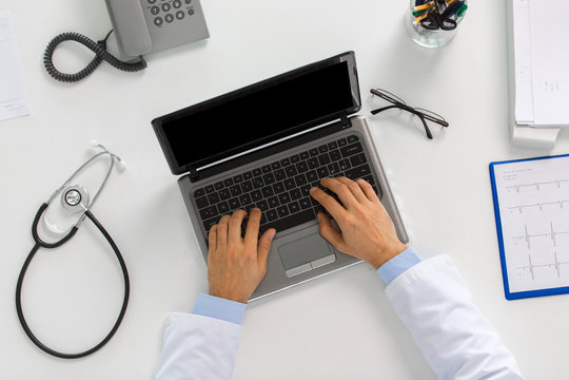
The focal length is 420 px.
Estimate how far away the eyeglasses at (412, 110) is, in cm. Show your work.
Edge pixels: (369, 91), (449, 125)
Real span: about 17.9 cm
Span in pixels = sqrt((449 - 369)^2 + (125 - 91)^2) = 87 px
Depth = focal length * real span / span in pixels = 420 * 17.9 / 87 = 86.4 cm
